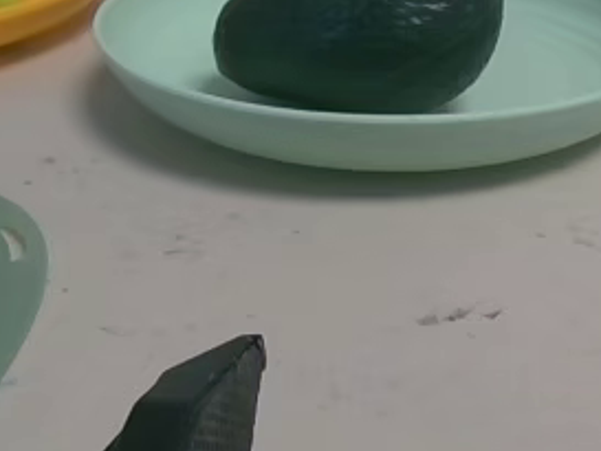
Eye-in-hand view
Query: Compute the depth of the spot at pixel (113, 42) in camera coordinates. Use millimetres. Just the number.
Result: 276
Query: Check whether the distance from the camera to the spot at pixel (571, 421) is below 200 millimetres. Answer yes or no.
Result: yes
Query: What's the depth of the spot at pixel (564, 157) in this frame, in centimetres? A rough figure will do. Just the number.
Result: 24
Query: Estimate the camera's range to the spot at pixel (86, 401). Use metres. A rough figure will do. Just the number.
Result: 0.16
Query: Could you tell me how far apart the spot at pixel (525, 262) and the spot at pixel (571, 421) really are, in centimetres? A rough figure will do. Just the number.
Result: 5
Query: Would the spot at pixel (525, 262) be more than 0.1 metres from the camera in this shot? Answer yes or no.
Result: yes
